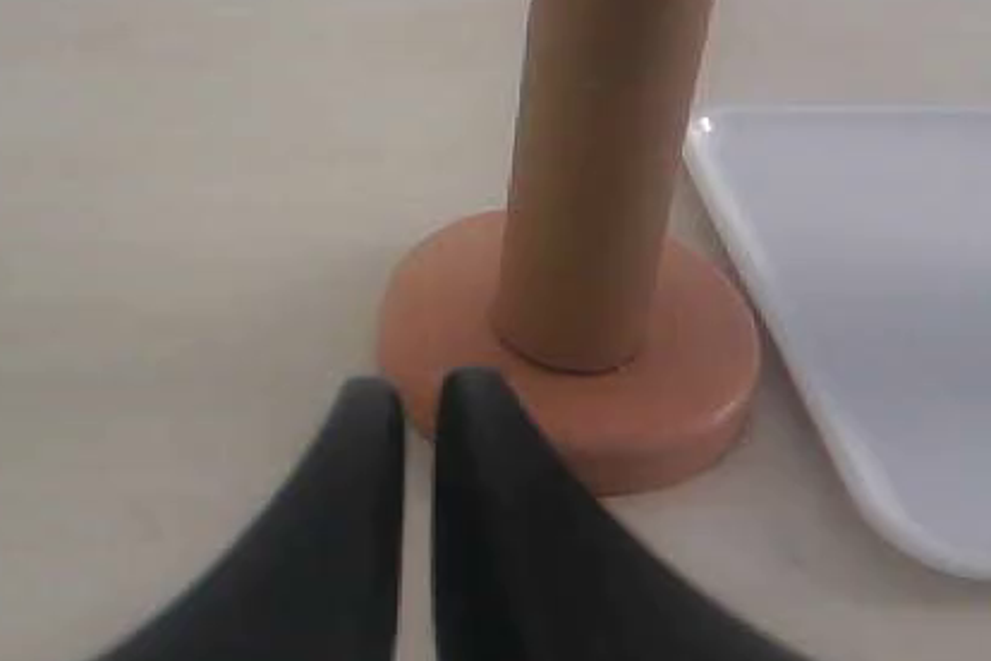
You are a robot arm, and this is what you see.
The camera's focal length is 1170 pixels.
### Assuming the empty cardboard tube @ column 616, row 37 stays put, should the tray @ column 951, row 300 be carried down or up in the picture to reach it?
up

### The holder @ column 664, row 398 is the destination. Which way should the tray @ column 951, row 300 be pushed: left or right?
left

### Is the empty cardboard tube @ column 616, row 37 to the left or right of the gripper in the image?
right

### To place the empty cardboard tube @ column 616, row 37 at the holder @ column 664, row 398, would a person move it down or up in the picture?
down

### Relative to the empty cardboard tube @ column 616, row 37, is the tray @ column 951, row 300 closer to or farther from the camera?
farther

### In the direction the gripper is pointing, would moving 0.3m take the fingertips beyond the holder @ column 664, row 398? (yes/no)
yes

